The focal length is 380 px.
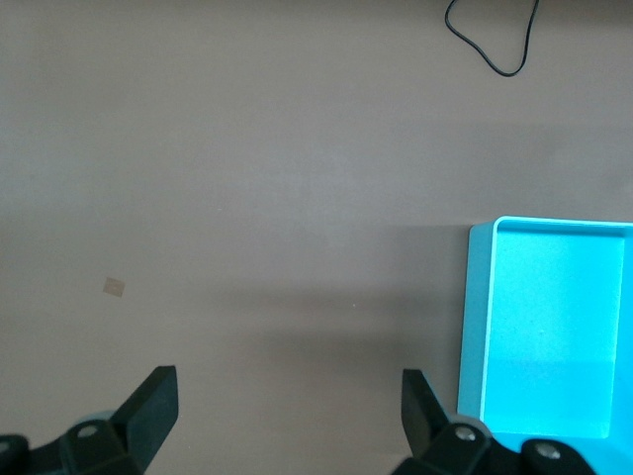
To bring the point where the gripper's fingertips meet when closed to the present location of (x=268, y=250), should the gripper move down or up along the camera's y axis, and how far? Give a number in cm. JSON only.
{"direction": "up", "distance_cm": 4.3}

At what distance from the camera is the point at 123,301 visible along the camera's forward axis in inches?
22.19

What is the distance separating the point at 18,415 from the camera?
571 millimetres

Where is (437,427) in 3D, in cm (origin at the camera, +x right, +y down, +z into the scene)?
(3.5, 5.6, 11.2)

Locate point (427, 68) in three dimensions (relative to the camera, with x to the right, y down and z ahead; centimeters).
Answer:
(15.6, -24.4, 54.6)

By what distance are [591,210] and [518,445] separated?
0.349m

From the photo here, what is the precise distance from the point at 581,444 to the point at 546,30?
1.940 ft

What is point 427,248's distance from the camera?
551 millimetres

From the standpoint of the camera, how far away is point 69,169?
0.561 metres

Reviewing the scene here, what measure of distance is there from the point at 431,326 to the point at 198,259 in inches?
13.90

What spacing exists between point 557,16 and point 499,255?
35.0 cm

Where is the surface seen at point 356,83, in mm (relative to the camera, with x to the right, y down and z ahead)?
(54, -223, 548)

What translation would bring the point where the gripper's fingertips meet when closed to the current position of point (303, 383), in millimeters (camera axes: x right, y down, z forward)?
(-12, 152, 396)

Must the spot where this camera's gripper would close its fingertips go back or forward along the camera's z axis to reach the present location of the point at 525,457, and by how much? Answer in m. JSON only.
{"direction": "back", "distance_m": 0.069}

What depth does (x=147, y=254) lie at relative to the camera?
1.840 ft

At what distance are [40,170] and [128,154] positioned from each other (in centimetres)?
13.5

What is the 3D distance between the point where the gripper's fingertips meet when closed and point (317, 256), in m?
0.393

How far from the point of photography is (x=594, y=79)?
21.28 inches

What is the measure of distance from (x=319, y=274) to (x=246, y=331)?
136 mm

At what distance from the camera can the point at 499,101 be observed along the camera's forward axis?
0.544 metres

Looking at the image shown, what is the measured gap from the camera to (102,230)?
562mm

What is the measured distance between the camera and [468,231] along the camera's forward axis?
1.804ft
